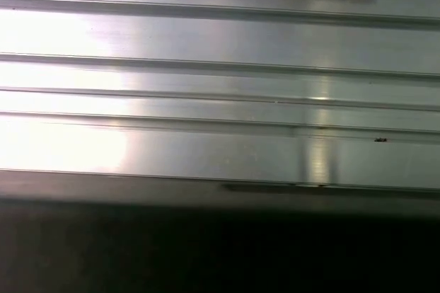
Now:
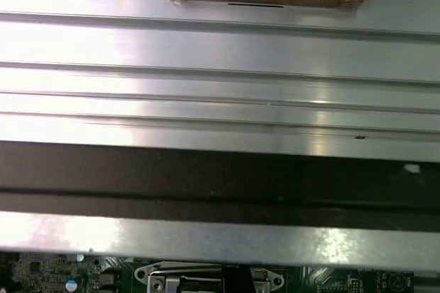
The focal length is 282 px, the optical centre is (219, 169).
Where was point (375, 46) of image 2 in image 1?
[398, 37]
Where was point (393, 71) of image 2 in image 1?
[418, 66]
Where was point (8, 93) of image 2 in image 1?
out of view
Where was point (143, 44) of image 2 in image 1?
[139, 33]
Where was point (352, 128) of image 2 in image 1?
[370, 129]
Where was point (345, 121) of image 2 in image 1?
[363, 121]
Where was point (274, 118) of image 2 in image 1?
[283, 117]
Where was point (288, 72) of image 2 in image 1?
[300, 66]
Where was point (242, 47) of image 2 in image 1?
[248, 37]
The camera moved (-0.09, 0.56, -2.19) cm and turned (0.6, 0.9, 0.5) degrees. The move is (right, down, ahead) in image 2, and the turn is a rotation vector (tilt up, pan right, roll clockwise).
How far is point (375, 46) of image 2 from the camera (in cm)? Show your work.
In image 1: (398, 37)
Lens distortion: small
With the camera's turn undone = (398, 37) rotated by (-0.6, -0.9, -0.5) degrees = (390, 40)
Shift in x = 390 - 375 = 15 px
Pixels from centre = 390 - 219 = 171 px
Depth = (focal length * move right - pixels from centre * move ahead) / shift = (282 * (-0.09) - 171 * (-2.19)) / 15 = (-25.38 - (-374.49)) / 15 = 349.11 / 15 = 23.3 cm
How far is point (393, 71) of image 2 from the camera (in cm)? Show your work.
In image 1: (418, 66)
Lens distortion: small
With the camera's turn undone = (418, 66) rotated by (-0.6, -0.9, -0.5) degrees = (410, 69)
Shift in x = 410 - 393 = 17 px
Pixels from centre = 410 - 219 = 191 px
Depth = (focal length * move right - pixels from centre * move ahead) / shift = (282 * (-0.09) - 191 * (-2.19)) / 17 = (-25.38 - (-418.29)) / 17 = 392.91 / 17 = 23.1 cm
